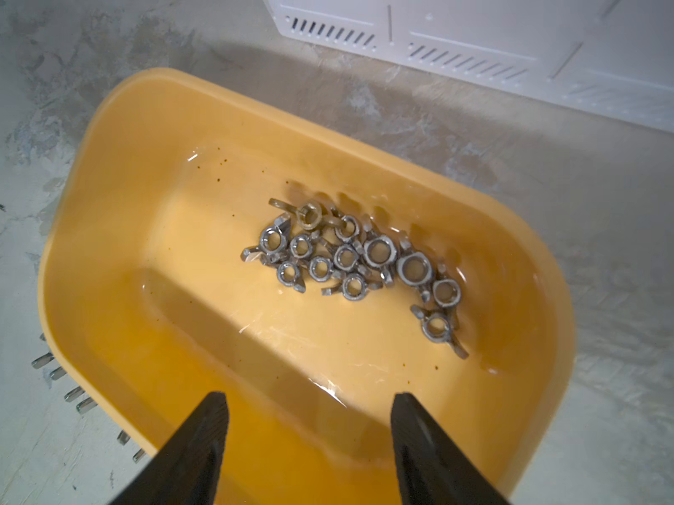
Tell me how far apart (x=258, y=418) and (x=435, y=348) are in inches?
4.63

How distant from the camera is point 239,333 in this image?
0.642 feet

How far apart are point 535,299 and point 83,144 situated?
0.232 m

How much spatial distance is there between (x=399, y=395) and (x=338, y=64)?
18.6 centimetres

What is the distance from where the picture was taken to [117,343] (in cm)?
17.2

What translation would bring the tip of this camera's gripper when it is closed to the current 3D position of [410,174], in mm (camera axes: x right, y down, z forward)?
(37, -77, 17)

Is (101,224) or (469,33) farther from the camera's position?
(101,224)

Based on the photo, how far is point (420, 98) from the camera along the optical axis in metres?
0.178

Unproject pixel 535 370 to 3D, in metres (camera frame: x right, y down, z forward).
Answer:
(0.072, 0.040, 0.112)

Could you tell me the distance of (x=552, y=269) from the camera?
0.103 meters

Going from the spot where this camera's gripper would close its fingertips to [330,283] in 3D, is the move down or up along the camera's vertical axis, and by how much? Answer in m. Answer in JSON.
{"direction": "up", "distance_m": 0.031}

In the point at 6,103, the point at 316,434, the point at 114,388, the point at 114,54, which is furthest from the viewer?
the point at 6,103

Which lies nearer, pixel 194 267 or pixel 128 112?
pixel 128 112

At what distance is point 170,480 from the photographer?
59 millimetres

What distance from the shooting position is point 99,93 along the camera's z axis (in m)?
0.237

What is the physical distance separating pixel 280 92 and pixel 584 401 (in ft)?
0.800

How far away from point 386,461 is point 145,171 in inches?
9.00

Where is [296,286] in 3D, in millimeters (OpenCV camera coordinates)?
(-27, 20, 184)

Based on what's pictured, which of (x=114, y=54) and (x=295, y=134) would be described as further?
(x=114, y=54)

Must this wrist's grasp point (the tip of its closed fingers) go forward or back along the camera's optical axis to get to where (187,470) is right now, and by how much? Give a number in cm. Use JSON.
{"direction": "back", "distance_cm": 3.0}

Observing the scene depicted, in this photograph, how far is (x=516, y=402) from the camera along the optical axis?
0.118 meters

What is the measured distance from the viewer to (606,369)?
0.157 meters

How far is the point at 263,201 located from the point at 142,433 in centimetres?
14.2

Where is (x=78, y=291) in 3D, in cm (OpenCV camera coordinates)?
(-16.2, 2.3, 16.3)

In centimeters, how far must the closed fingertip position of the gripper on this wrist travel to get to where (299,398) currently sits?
10.0

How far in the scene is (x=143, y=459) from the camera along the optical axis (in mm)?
211

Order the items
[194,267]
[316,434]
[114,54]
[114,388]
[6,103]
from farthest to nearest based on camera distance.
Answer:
[6,103]
[114,54]
[194,267]
[316,434]
[114,388]
